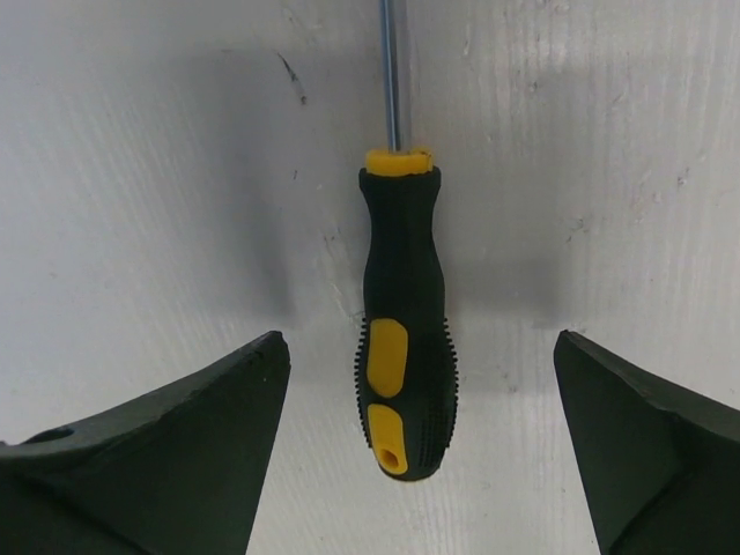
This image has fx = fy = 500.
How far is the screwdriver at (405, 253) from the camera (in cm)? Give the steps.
Physical size ≈ 12.2 cm
Edge pixels: (405, 43), (405, 480)
Apparent size = 480 - 43 = 437 px
Depth = focal length · physical size / apparent size = 500 · 12.2 / 437 = 14.0 cm
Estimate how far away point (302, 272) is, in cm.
15.0
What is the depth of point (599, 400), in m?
0.11
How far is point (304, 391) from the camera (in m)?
0.17
